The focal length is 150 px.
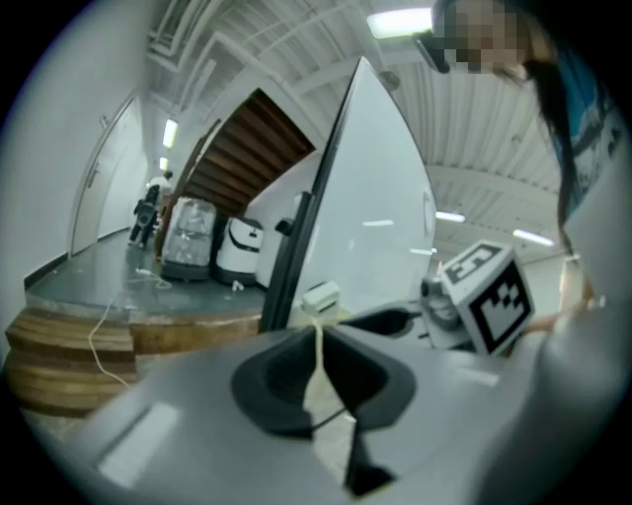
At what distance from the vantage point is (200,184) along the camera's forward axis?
77.87 inches

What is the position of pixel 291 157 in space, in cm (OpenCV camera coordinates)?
(-43.5, -160.5, 224.2)

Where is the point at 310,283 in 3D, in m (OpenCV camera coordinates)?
(-0.012, 0.055, 0.253)

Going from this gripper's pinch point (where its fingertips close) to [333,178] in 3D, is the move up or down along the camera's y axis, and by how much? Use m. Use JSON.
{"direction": "up", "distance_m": 0.188}

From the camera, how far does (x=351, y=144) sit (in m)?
0.269

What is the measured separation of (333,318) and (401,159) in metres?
0.558

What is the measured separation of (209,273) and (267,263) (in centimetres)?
91.9

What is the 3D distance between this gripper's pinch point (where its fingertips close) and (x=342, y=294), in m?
0.213

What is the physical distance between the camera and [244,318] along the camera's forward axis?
131.8cm

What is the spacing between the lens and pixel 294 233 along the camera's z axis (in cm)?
21.0

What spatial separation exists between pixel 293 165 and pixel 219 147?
1.184 metres

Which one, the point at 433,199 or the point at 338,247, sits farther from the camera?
the point at 433,199

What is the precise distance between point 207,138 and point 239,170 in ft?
2.585

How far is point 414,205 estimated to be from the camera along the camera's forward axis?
0.565 meters

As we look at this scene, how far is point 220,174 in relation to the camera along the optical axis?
2.045m

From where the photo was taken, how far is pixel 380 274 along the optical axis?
16.60 inches

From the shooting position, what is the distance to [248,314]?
1420mm

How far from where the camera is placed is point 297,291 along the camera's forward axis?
0.776 feet

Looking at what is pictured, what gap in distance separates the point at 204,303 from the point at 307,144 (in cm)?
260.6

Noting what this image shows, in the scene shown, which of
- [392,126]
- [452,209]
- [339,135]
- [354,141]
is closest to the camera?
[339,135]

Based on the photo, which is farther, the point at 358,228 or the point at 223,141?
the point at 223,141

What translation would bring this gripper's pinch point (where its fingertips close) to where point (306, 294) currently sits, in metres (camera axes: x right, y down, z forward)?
(-0.023, 0.006, 0.093)

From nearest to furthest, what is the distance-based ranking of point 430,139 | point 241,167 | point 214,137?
1. point 430,139
2. point 214,137
3. point 241,167

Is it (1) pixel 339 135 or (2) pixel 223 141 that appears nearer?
(1) pixel 339 135

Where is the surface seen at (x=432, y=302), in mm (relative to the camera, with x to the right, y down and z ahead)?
(114, 50, 123)

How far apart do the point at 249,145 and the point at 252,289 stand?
7.081 ft

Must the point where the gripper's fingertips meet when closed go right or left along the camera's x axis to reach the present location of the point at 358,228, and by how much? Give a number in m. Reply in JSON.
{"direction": "right", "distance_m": 0.083}
